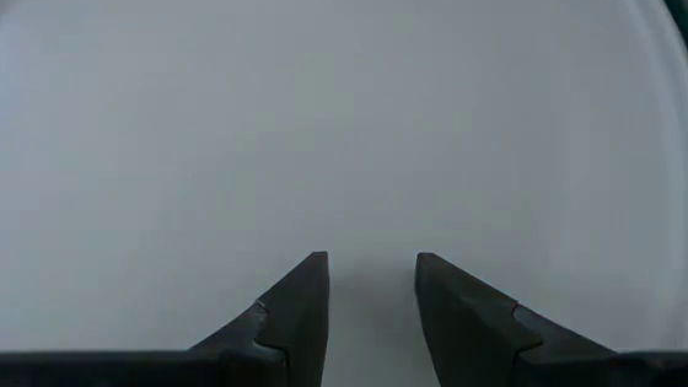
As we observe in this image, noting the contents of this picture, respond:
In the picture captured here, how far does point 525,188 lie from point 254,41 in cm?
10.2

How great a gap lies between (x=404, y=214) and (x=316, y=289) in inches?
1.92

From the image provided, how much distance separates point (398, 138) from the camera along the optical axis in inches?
5.03

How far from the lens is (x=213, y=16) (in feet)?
0.47

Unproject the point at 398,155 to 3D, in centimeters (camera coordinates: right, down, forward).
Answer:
(1.7, -1.2, 12.7)

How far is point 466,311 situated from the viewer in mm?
74

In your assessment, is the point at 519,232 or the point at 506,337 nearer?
the point at 506,337

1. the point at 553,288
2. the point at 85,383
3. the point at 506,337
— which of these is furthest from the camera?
the point at 553,288

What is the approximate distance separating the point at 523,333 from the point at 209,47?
5.22 inches

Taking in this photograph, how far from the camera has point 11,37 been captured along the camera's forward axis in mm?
148

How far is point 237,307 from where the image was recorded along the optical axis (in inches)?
4.90

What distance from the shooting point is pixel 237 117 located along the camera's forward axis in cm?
13.6

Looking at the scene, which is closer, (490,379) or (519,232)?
(490,379)

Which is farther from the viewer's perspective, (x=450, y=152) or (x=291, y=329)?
(x=450, y=152)

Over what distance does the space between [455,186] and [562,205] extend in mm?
32

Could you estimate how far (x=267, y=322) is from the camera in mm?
67

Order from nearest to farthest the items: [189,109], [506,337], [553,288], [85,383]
[85,383] < [506,337] < [553,288] < [189,109]

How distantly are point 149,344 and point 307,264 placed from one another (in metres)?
0.07

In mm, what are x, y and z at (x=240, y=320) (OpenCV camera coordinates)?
(-18, 22, 68)

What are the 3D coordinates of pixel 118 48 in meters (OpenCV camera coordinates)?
(-0.083, -0.053, 0.145)

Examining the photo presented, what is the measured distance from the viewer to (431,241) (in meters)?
0.12

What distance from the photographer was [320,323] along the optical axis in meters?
0.08

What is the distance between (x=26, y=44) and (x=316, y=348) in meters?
0.16
